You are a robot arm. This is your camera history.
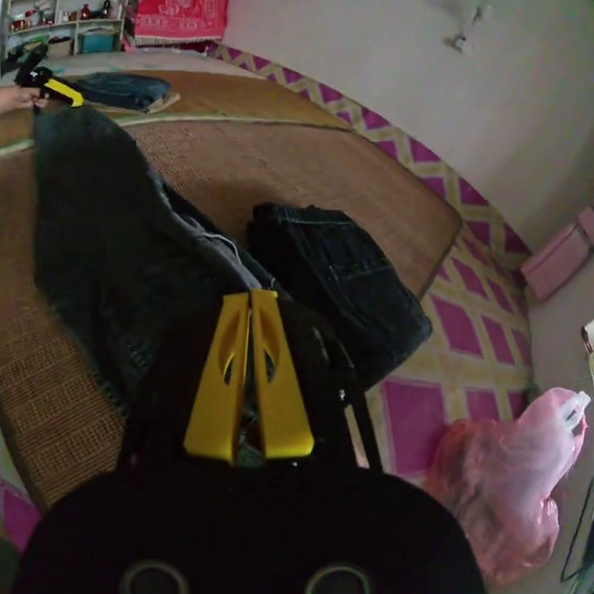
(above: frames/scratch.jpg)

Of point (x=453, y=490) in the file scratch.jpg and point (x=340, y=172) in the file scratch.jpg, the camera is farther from point (x=340, y=172) in the file scratch.jpg.
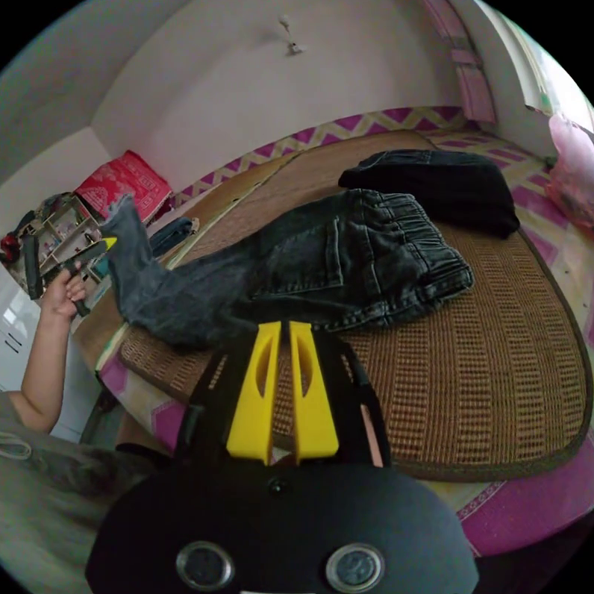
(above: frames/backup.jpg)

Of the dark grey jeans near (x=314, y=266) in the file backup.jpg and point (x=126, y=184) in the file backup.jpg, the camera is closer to the dark grey jeans near (x=314, y=266) in the file backup.jpg.
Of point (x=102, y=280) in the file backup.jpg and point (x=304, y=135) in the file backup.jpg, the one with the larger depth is point (x=102, y=280) in the file backup.jpg.
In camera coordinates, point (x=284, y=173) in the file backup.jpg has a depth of 1.27m.
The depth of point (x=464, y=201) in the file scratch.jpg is 1.68m.
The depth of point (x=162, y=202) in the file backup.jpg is 2.74m.
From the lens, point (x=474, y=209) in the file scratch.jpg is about 1.66m away.
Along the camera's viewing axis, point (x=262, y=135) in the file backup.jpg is 1.96m out.
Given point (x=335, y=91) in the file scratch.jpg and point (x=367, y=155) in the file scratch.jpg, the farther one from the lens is point (x=335, y=91) in the file scratch.jpg.
